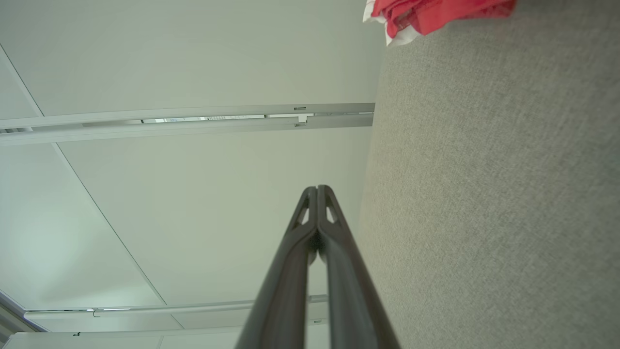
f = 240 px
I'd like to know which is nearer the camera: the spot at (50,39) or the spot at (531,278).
The spot at (531,278).

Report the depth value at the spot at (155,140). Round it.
73 cm.

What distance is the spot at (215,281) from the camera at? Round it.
115 cm.

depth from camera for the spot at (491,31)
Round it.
15 cm.

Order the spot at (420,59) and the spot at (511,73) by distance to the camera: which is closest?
The spot at (511,73).

